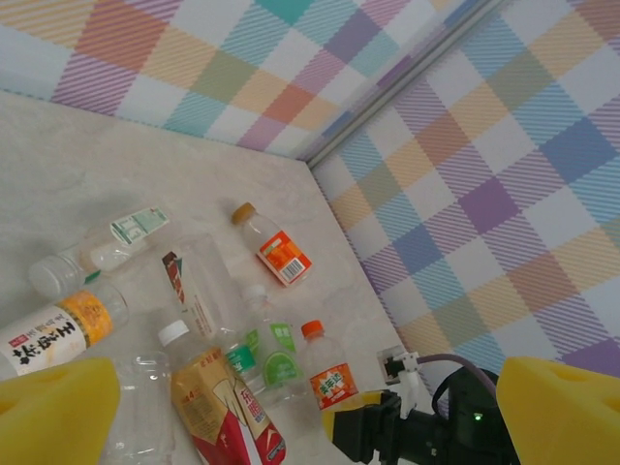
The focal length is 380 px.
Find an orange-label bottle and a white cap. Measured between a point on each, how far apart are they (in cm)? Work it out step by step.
Orange-label bottle: pixel (334, 387), depth: about 48.4 cm
White cap: pixel (175, 329), depth: about 40.5 cm
Gap in the image plane: about 19.9 cm
Depth gap = 48.4 - 40.5 = 7.9 cm
Distance = sqrt(gap in the image plane^2 + depth gap^2) = sqrt(19.9^2 + 7.9^2) = 21.4 cm
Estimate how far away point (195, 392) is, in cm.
37.6
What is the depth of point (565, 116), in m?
0.69
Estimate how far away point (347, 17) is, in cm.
63.8
